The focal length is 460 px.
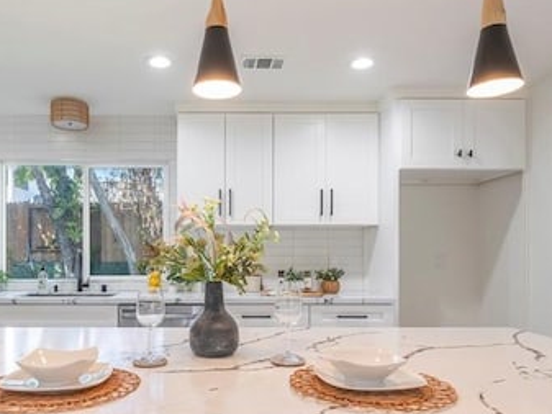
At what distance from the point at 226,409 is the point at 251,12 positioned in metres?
2.02

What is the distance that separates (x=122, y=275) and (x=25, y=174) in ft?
4.20

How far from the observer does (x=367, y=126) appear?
3.95 m

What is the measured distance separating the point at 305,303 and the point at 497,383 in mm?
2158

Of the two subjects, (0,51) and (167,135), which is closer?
(0,51)

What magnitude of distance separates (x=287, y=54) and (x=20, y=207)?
2643mm

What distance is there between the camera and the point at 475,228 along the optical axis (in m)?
4.35

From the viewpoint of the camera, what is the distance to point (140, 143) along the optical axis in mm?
3985

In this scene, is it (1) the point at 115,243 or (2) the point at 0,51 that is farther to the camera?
(1) the point at 115,243

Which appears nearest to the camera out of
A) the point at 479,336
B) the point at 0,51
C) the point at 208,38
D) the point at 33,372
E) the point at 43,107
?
the point at 33,372

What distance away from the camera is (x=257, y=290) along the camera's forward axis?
3797 millimetres

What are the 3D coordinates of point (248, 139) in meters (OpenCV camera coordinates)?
(-0.25, -0.52, 3.78)

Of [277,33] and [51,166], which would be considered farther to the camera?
[51,166]

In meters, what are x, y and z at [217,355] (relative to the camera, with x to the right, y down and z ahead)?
(-0.20, 0.50, 1.49)

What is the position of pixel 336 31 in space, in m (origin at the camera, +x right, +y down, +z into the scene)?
(0.29, -0.94, 2.75)

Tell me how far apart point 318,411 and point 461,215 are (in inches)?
141

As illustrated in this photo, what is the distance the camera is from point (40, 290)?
3.61 m

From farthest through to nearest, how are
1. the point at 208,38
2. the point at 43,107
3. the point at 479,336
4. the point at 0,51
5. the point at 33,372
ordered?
1. the point at 43,107
2. the point at 0,51
3. the point at 479,336
4. the point at 208,38
5. the point at 33,372

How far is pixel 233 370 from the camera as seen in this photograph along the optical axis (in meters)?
1.35

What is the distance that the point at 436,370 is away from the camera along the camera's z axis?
4.92ft

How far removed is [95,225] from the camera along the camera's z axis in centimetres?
393

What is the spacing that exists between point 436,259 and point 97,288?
2931 millimetres

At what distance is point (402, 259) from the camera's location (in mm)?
4220
